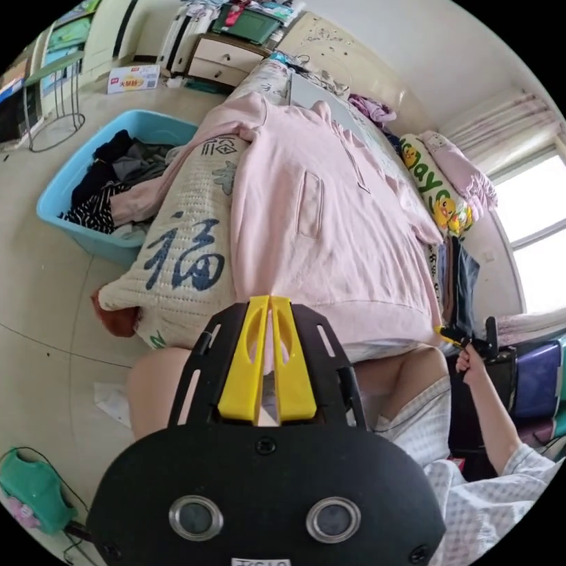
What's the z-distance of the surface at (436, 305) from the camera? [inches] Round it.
21 inches.

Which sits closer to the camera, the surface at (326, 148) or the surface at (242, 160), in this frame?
The surface at (242, 160).

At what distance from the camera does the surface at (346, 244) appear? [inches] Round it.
13 inches.

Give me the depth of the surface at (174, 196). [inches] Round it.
10 inches.

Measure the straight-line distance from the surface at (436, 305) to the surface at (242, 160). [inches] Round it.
28 inches.

